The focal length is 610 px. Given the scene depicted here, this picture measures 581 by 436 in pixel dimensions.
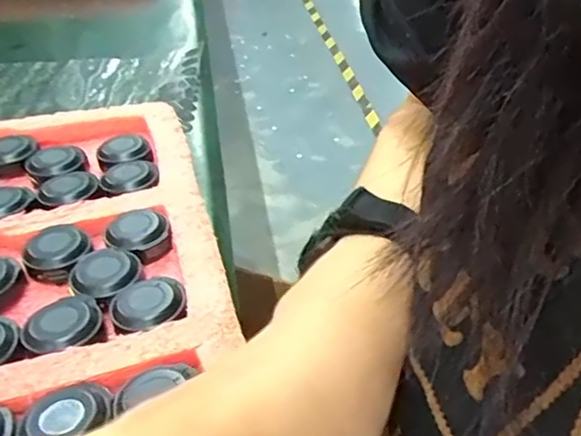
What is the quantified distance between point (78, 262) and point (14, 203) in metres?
0.065

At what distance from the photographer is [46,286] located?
276mm

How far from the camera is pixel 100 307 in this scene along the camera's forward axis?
25.6cm

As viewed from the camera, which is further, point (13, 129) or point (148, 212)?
point (13, 129)

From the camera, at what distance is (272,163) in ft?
6.005

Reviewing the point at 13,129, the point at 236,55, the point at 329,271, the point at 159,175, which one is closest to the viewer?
the point at 329,271

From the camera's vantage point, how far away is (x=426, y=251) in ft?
0.578

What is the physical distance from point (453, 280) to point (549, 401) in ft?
0.145

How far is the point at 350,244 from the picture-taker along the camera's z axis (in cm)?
22.3

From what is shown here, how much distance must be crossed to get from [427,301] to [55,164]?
237 millimetres

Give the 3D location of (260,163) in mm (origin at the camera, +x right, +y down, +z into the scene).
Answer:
(-85, -161, 1809)

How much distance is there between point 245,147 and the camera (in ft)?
6.076

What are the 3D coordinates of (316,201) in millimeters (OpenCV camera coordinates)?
(73, -44, 1672)

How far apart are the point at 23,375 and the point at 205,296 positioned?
0.070 metres

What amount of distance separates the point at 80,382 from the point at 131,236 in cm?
8.0

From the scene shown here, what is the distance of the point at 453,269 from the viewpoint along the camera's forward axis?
0.170 metres

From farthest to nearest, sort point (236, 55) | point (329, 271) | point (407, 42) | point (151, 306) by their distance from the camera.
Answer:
point (236, 55), point (407, 42), point (151, 306), point (329, 271)

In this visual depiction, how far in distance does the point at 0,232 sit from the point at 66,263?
0.153 ft

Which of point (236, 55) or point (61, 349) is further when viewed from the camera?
point (236, 55)

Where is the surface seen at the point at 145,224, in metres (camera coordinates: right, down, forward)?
(-0.067, 0.003, 0.289)

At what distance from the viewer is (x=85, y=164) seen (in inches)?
14.02

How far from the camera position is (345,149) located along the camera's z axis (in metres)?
1.901

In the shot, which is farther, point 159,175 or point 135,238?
point 159,175
